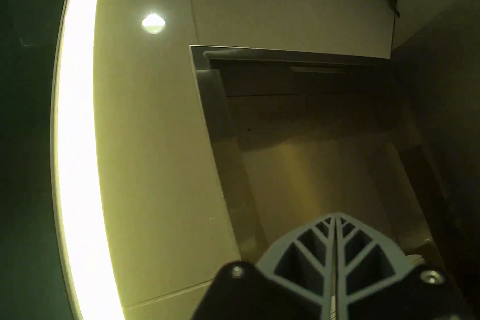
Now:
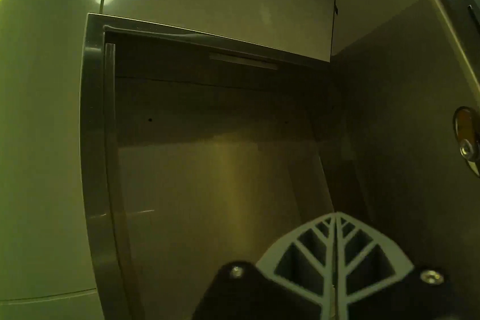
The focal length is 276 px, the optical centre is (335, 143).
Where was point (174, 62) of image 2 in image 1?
[264, 78]
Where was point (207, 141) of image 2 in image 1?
[296, 142]
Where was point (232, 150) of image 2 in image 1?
[317, 148]
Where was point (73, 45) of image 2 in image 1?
[184, 73]
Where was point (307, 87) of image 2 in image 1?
[371, 84]
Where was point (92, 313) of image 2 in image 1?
hidden
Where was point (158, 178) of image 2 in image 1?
[264, 177]
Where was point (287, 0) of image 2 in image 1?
[342, 8]
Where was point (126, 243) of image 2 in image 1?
[262, 229]
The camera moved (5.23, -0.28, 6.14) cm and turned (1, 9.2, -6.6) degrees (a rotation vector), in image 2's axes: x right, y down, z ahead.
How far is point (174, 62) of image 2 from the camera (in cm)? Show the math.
Match in image 1: (264, 78)
Lens distortion: too large to triangulate
Estimated depth ≈ 37.1 cm
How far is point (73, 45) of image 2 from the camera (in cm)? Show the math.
Match in image 1: (184, 73)
Lens distortion: too large to triangulate
Estimated depth ≈ 25.3 cm
